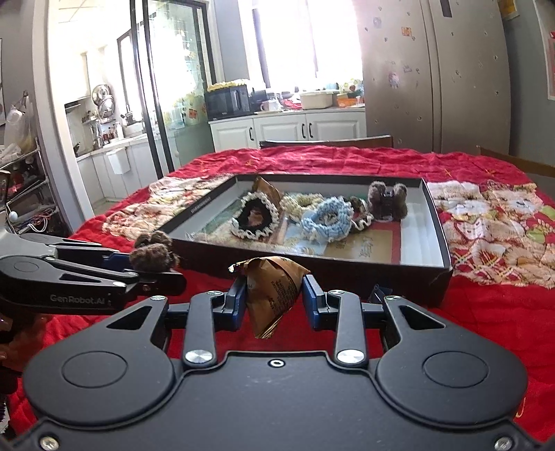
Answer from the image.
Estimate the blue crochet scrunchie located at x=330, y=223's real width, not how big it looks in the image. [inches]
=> roughly 2.4 in
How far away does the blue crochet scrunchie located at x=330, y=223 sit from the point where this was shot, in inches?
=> roughly 11.9 in
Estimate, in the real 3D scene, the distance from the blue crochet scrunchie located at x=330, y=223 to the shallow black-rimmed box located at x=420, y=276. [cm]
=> roughly 14.3 cm
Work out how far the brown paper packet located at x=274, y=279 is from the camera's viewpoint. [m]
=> roughly 0.124 m
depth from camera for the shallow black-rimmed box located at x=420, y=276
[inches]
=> roughly 6.9 in
